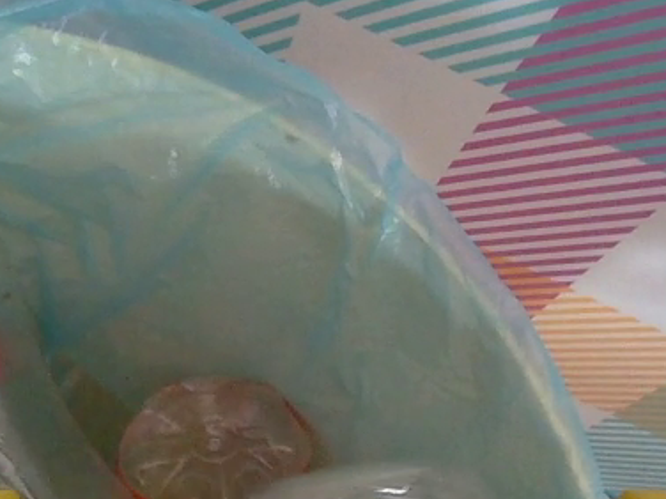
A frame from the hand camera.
Prompt: Between the teal liner at pixel <23, 69> and the point at <654, 416>, which is further from where the shot was taken?
Response: point at <654, 416>

Prompt: Between the point at <360, 299> and the point at <275, 23>, which is further from where the shot was taken?
Response: point at <275, 23>

Prompt: Between the point at <130, 356> and the point at <305, 372>, which is further from where the shot was taken?
Response: point at <130, 356>

Prompt: Between the point at <449, 278> and the point at <211, 420>, which is further from where the shot was taken?
Response: point at <211, 420>

Prompt: Estimate the true distance between the point at <654, 416> and the teal liner at pixel <23, 69>. [centimetres] Digits only.
Response: 39.8

Prompt: Next, the distance between the point at <211, 420> and the point at <449, 278>. [centimetres] Digits only.
Response: 10.4

Prompt: Please determine how far apart the point at <360, 299> and the point at <305, 372> are. [centimetres] Digits only.
Response: 4.2

